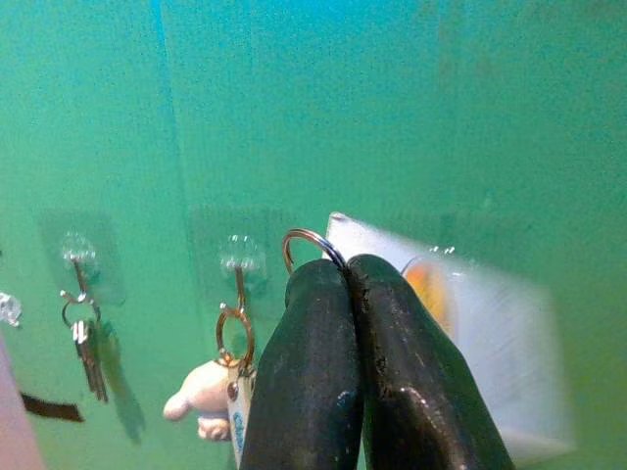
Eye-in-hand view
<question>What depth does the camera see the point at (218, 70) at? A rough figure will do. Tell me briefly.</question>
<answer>The depth is 16 cm.</answer>
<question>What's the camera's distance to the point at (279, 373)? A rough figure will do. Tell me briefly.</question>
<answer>That's 6 cm.</answer>
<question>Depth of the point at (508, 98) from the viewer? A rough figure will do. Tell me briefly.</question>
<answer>That's 13 cm.</answer>
